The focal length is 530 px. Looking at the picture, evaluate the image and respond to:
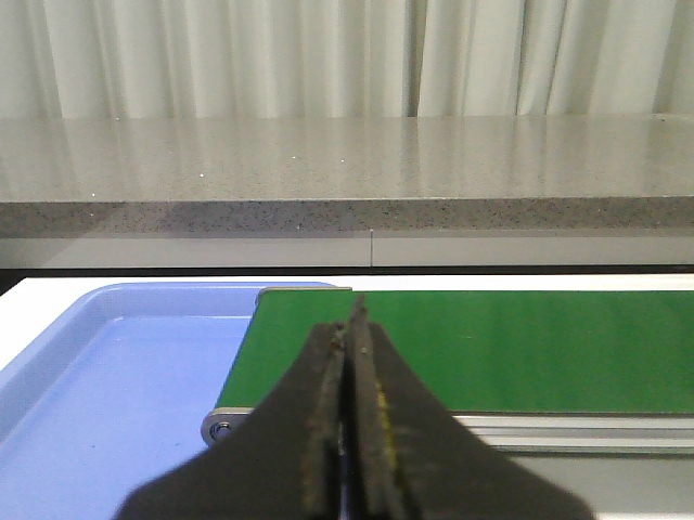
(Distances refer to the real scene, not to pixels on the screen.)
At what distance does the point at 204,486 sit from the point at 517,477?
37 mm

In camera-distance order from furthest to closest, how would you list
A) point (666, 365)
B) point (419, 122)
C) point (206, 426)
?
1. point (419, 122)
2. point (666, 365)
3. point (206, 426)

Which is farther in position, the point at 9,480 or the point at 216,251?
the point at 216,251

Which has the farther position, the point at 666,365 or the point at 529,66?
the point at 529,66

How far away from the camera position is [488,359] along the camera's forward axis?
35.1 cm

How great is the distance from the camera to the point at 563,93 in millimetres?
1153

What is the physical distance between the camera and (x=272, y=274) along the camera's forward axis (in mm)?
648

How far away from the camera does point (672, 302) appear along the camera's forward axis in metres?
0.42

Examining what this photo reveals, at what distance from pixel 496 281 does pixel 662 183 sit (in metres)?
0.23

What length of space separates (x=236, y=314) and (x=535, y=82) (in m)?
0.90

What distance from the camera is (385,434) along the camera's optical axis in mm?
73

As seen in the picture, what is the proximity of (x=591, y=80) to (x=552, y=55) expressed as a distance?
0.12 meters

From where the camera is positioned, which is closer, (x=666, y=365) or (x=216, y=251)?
(x=666, y=365)

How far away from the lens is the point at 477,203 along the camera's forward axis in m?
0.59

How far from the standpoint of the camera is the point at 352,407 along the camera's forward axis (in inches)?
3.56

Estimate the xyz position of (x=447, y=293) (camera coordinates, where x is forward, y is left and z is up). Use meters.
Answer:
(0.435, -0.081, -0.047)

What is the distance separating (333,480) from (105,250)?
62.6 cm

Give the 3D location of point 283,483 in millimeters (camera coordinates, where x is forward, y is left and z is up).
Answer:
(61, 7, -28)

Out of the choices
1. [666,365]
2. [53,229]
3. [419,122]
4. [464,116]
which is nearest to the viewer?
[666,365]

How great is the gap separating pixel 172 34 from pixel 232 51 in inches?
5.01

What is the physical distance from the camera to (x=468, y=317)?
15.73 inches

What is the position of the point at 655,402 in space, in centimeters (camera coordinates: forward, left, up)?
(30.7, -17.6, -9.5)

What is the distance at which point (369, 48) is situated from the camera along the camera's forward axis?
115.8 centimetres
